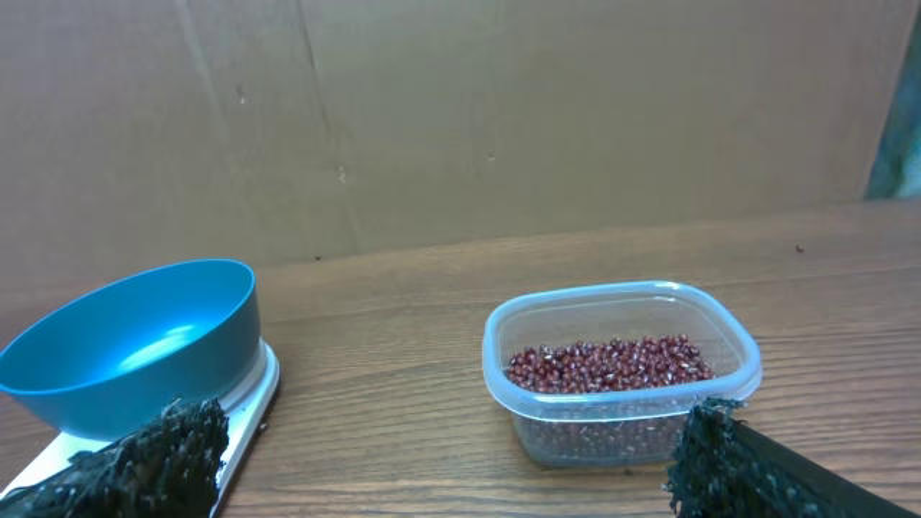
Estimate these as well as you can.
Estimate depth: the blue bowl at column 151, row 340. Use centimeters.
Answer: The depth is 40.9 cm.
Please report the left/right offset of the white scale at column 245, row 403 from the gripper. Use centimeters.
Answer: 16.4 cm to the left, more or less.
Is the blue bowl left or right of the gripper, and by how much, in centimeters?
Answer: That's 27.0 cm to the left.
The white scale — depth, in centimeters?
Answer: The depth is 35.8 cm.
